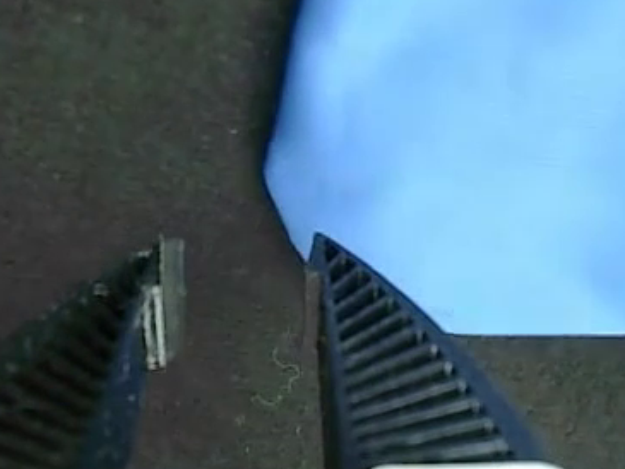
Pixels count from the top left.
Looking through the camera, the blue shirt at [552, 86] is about 16cm away.
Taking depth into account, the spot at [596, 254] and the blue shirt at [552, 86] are 5cm apart.
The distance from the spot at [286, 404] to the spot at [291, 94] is 9cm.
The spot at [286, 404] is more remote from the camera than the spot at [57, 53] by 6cm.
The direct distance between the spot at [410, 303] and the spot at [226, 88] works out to 6cm.
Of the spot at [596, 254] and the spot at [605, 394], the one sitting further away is the spot at [605, 394].
